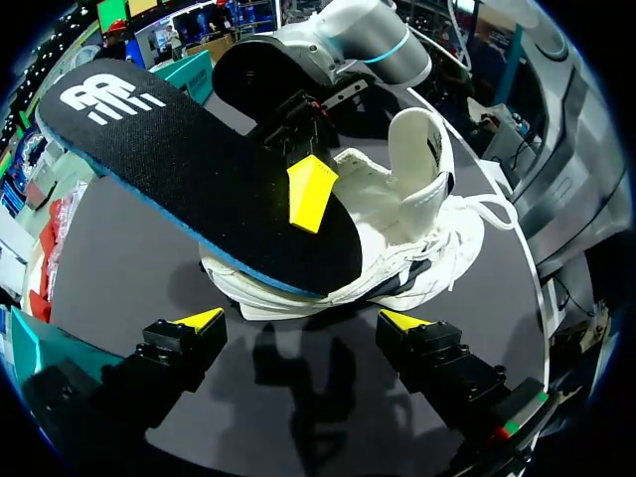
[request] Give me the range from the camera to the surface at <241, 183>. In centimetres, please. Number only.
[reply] 9.3
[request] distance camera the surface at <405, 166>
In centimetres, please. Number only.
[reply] 12.4
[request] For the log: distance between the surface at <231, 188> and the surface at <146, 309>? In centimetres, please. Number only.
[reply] 22.6
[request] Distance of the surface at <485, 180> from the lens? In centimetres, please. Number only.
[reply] 29.9
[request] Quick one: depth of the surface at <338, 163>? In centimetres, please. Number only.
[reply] 12.8
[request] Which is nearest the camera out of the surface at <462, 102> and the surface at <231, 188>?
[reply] surface at <231, 188>
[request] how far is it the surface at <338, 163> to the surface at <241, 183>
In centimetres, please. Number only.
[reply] 6.5
